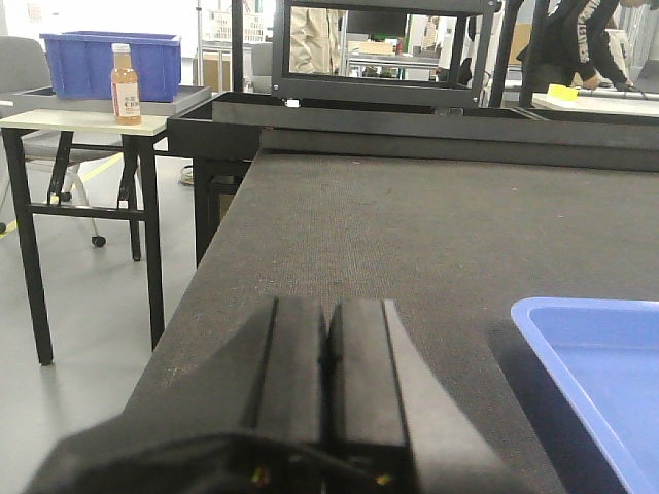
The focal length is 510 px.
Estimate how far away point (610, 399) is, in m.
0.343
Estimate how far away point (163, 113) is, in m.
1.511
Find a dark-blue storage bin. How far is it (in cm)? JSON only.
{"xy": [80, 61], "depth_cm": 147.6}
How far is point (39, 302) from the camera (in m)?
1.712
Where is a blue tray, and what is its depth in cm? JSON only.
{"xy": [595, 347], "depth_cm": 39.8}
